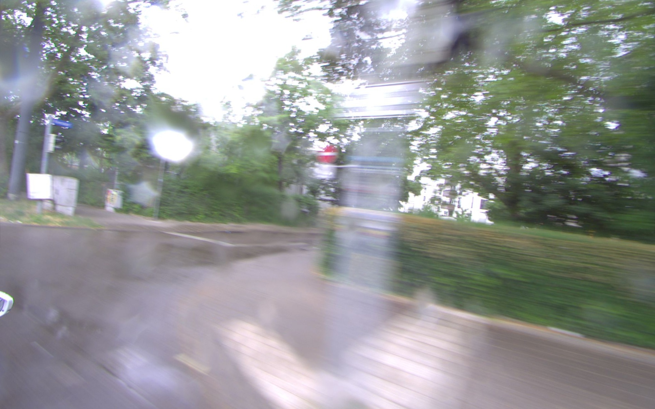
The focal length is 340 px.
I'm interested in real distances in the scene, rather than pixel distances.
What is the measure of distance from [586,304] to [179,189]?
15.9 meters

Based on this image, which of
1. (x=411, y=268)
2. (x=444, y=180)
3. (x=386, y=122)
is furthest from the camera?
(x=444, y=180)

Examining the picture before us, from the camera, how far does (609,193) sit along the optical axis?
583 inches

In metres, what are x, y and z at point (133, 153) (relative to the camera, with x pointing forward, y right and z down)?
(16.11, -9.35, -2.78)

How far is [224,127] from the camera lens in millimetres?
21878

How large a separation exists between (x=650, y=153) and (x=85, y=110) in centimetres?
2565

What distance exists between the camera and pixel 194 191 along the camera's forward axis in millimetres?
16775

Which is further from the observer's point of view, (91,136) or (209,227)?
(91,136)

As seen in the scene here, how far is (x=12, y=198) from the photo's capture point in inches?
579

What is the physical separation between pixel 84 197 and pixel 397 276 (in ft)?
63.2

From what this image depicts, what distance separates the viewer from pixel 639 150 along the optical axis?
18.3 feet

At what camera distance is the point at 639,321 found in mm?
4703

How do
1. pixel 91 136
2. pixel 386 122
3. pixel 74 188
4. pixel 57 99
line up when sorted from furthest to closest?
1. pixel 57 99
2. pixel 91 136
3. pixel 74 188
4. pixel 386 122

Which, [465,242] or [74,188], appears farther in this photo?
[74,188]

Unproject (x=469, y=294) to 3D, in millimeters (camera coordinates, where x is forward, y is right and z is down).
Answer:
(5813, 2421, 1346)

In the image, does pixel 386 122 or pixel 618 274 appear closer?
pixel 386 122

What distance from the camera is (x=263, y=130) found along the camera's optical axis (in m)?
19.3

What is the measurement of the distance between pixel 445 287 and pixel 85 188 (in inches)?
801

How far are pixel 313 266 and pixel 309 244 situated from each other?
5947 millimetres

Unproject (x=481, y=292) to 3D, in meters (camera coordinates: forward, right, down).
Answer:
(5.70, 2.59, 1.28)

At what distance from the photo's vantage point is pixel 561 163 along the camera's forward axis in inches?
740

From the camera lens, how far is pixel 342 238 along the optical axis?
7.18m

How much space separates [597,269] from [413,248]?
2.72 m
